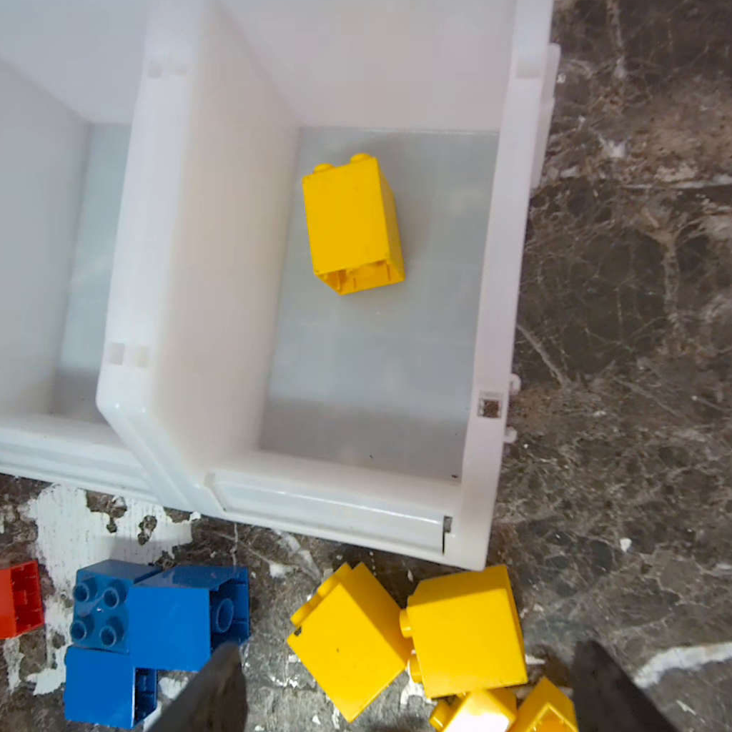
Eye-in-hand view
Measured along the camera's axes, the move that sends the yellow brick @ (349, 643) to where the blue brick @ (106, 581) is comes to 11.7 centimetres to the left, 0.9 centimetres up and 3.7 centimetres forward.
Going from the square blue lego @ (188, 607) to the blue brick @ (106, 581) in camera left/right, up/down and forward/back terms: 4.8 centimetres to the left, 0.2 centimetres up and 2.2 centimetres forward.
